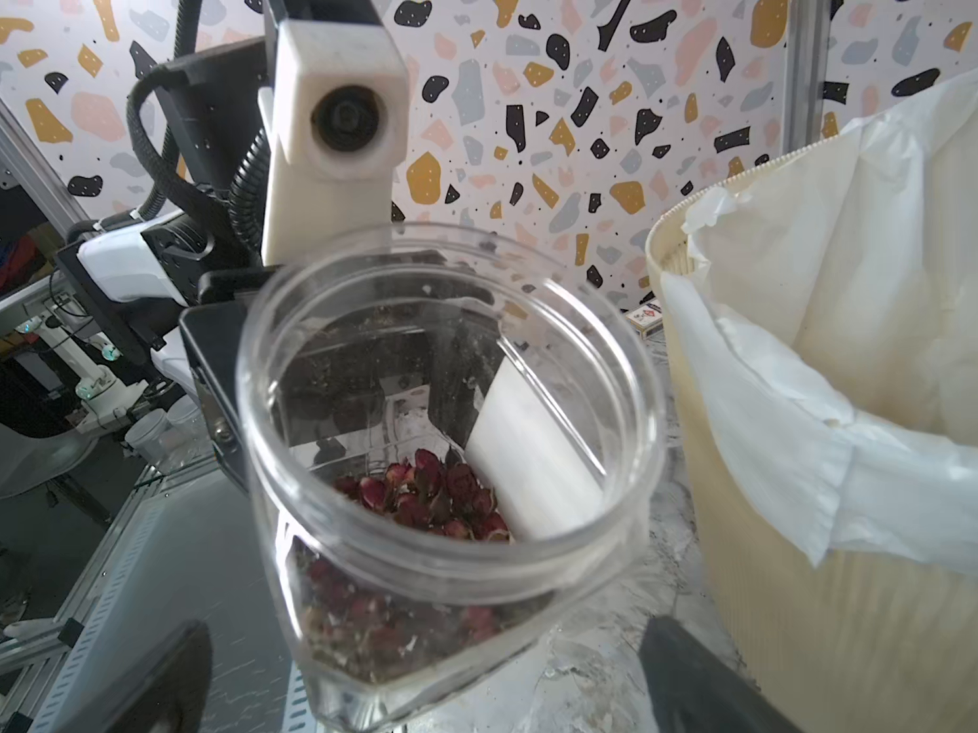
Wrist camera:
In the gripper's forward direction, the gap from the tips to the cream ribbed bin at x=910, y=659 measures 46 mm.
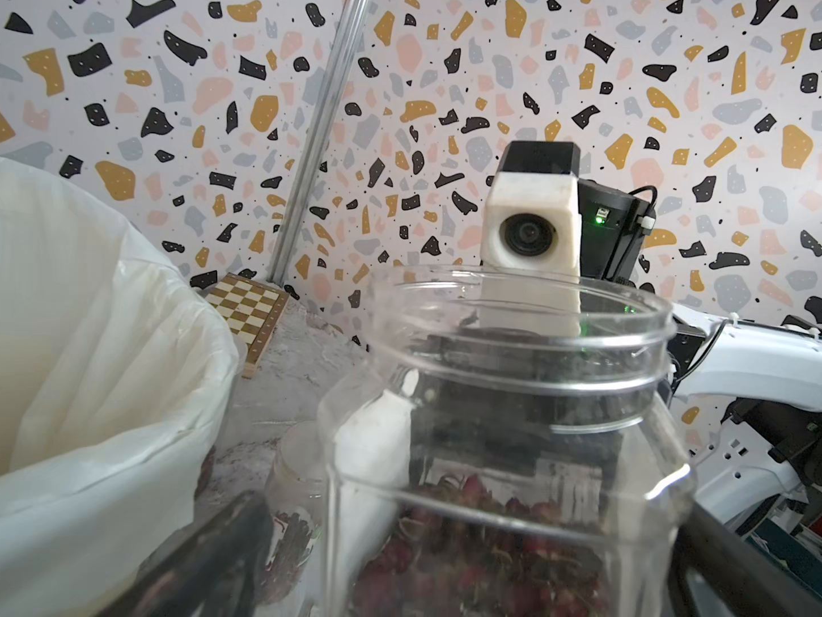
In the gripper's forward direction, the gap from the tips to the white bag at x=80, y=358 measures 127 mm.
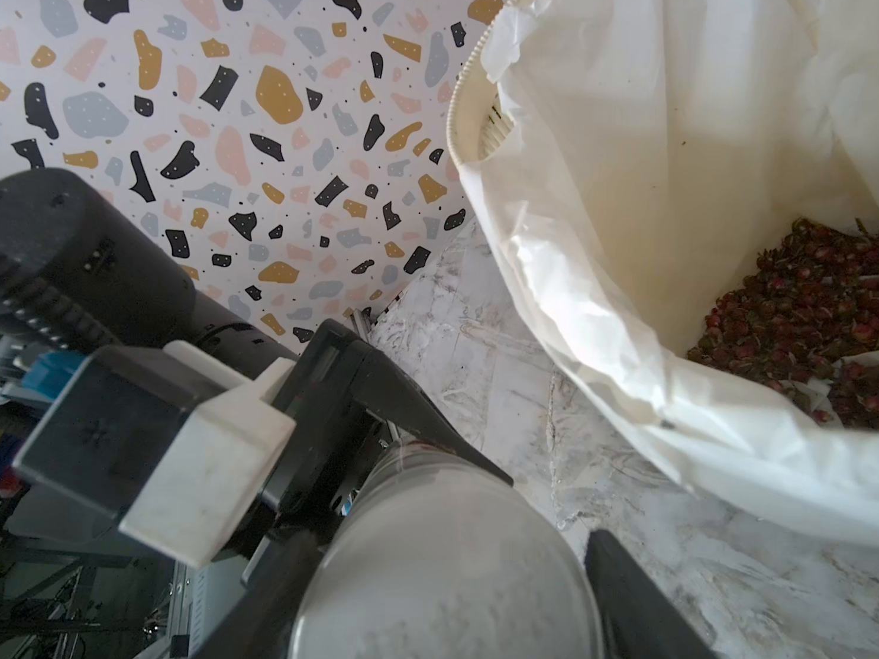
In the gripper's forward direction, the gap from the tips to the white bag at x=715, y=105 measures 212 mm.
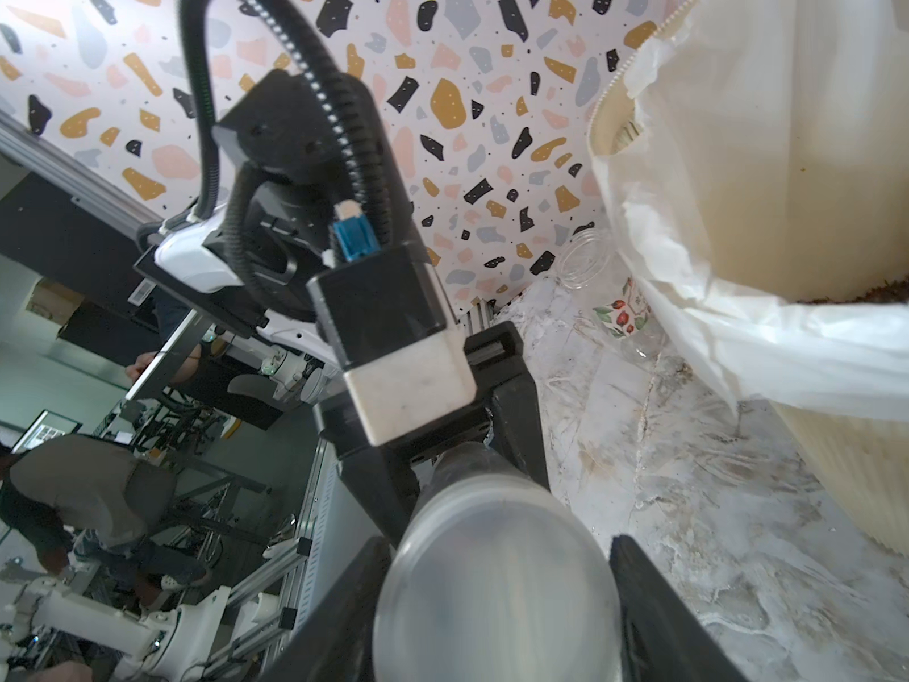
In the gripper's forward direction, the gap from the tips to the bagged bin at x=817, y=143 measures 226 mm.
